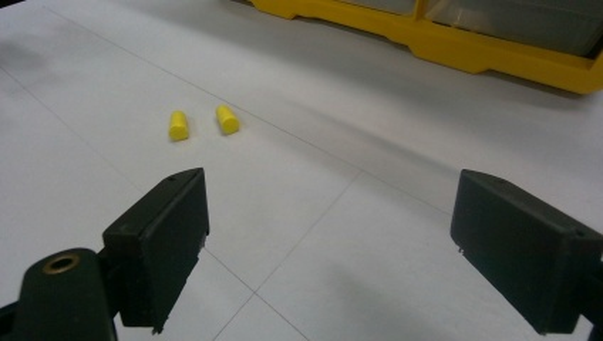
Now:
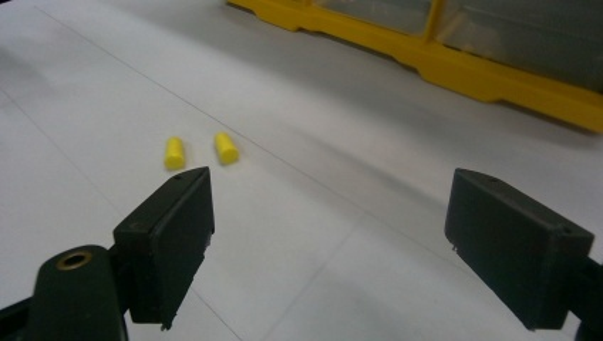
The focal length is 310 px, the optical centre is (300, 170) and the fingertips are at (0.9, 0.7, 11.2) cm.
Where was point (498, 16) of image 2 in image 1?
out of view
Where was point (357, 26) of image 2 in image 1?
[350, 9]
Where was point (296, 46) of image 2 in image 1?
[293, 32]
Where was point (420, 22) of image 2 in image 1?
[409, 3]
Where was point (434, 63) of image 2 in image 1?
[424, 39]
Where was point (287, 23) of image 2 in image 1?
[285, 11]
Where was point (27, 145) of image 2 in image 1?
[38, 124]
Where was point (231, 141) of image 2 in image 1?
[232, 113]
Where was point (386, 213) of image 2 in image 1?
[381, 172]
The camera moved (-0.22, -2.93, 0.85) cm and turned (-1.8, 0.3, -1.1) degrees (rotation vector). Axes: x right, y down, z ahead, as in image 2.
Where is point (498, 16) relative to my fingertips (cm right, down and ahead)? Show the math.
Same point in image 1: out of view, so can't triangulate
Estimated depth ≈ 20.4 cm
Right of the camera = (x - centre x) × depth / focal length = (498 - 300) × 20.4 / 310 = 13.0 cm
Down from the camera = (y - centre y) × depth / focal length = (16 - 170) × 20.4 / 310 = -10.1 cm
Offset = (right, down, depth) - fingertips = (13.0, -10.1, 20.4) - (0.9, 0.7, 11.2) = (12.1, -10.8, 9.2) cm
Is that point where the fingertips would close? no
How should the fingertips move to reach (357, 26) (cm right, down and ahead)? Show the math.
Same point in image 1: (350, 9)
Lens distortion: small
Without the rotation = (350, 9) rotated by (1.8, -0.3, 1.1) degrees = (352, -2)
Parallax in y = -2 - 26 = -28 px
Pixels from centre = -2 - 170 = -172 px
Depth = (focal length × move down - pixels from centre × move ahead) / parallax = (310 × (-2.93) - (-172) × 0.85) / (-28) = (-908.3 - (-146.2)) / (-28) = -762.1 / (-28) = 27.2 cm
Right of the camera = (x - centre x) × depth / focal length = (357 - 300) × 27.2 / 310 = 5.0 cm
Down from the camera = (y - centre y) × depth / focal length = (26 - 170) × 27.2 / 310 = -12.6 cm
Offset = (right, down, depth) - fingertips = (5.0, -12.6, 27.2) - (0.9, 0.7, 11.2) = (4.1, -13.3, 16.0) cm
Is that point where the fingertips would close? no
